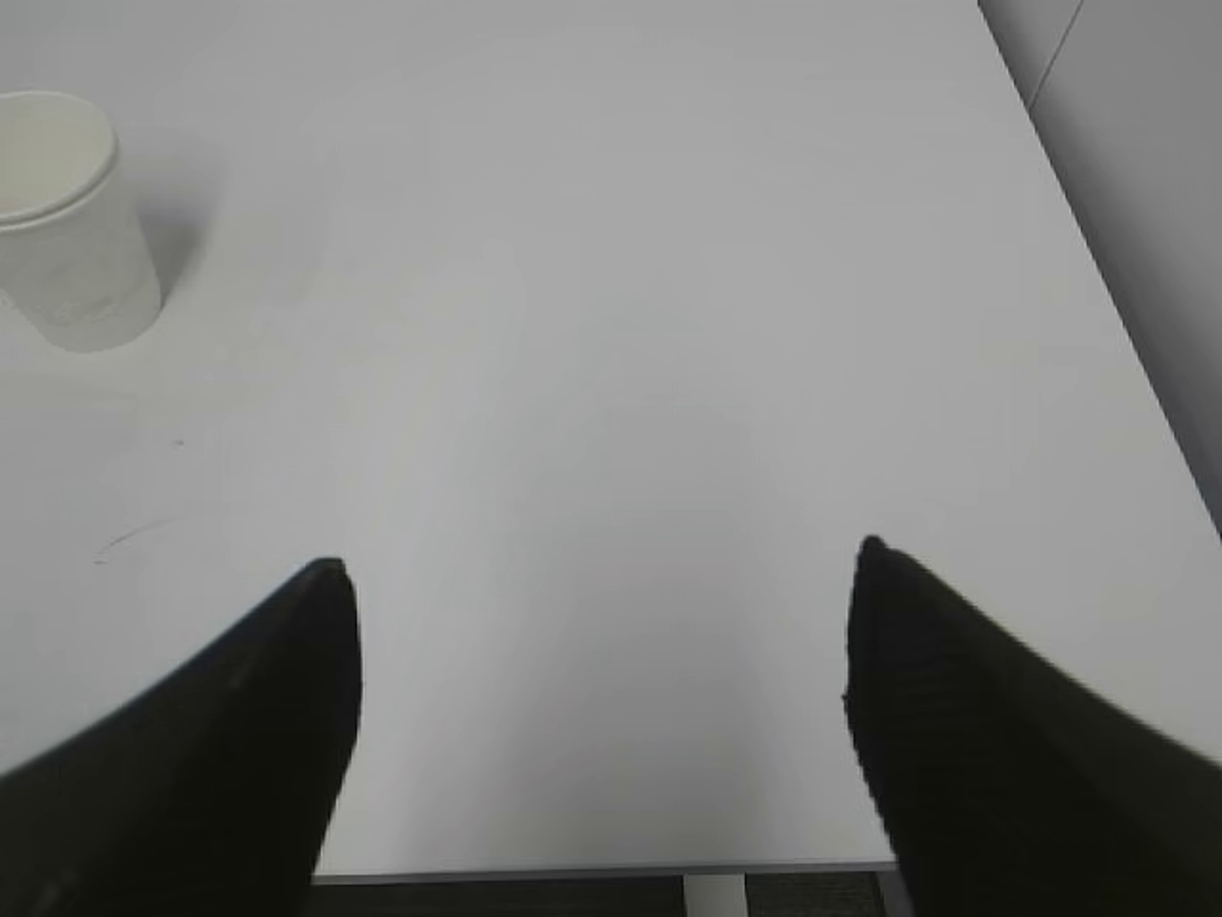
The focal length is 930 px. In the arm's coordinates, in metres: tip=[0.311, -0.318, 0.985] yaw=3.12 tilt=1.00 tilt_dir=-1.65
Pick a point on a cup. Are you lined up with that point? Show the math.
Cup: pixel (67, 218)
Spot straight below the gripper: (541, 869)
Error right in the picture: about -0.184 m
Error up in the picture: about 0.215 m
Picture right, in the arm's axes = (cos(yaw), sin(yaw)) = (cos(3.12), sin(3.12)) = (-1.000, 0.022)
Picture up, in the arm's axes = (-sin(yaw), cos(yaw)) = (-0.022, -1.000)
Move = error right * picture right + error up * picture up = -0.184 * (-1.000, 0.022) + 0.215 * (-0.022, -1.000) = (0.179, -0.219) m
Target = tip + move = (0.311, -0.318) + (0.179, -0.219) = (0.490, -0.537) m
Length of the move = sqrt(0.179^2 + (-0.219)^2) = 0.283 m
Lined up (within 0.02 m)? 0.283 >= 0.02, so no
